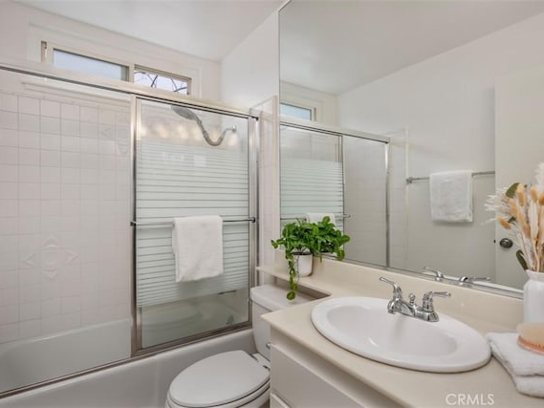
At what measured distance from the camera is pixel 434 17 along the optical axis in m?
1.12

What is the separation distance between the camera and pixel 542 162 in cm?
85

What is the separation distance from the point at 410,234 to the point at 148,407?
5.26ft

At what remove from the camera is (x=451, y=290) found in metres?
0.99

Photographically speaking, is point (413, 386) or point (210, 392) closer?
point (413, 386)

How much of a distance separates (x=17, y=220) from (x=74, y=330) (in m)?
0.83

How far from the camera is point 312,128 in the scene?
1.67 meters

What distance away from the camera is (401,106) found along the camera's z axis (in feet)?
4.05

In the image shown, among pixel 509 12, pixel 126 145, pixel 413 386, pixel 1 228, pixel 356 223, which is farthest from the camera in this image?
pixel 126 145

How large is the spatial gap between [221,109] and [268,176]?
0.53 metres

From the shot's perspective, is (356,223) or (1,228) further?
(1,228)

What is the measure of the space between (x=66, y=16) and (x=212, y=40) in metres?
0.98

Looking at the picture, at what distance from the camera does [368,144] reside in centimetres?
137

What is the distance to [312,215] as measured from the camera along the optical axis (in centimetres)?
169

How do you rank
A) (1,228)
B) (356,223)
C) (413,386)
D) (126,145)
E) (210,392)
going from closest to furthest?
(413,386), (210,392), (356,223), (1,228), (126,145)

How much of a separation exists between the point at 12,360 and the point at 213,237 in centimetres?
140

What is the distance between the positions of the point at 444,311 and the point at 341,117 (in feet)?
3.21

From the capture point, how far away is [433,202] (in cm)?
113

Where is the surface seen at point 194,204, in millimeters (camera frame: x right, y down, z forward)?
(-480, 0, 1742)

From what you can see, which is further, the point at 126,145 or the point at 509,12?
the point at 126,145

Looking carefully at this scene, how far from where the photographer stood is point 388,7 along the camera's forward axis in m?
1.31

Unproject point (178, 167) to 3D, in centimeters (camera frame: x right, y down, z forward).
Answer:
(-56, -22, 168)

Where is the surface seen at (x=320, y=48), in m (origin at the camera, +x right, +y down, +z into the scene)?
(0.27, -0.88, 1.61)
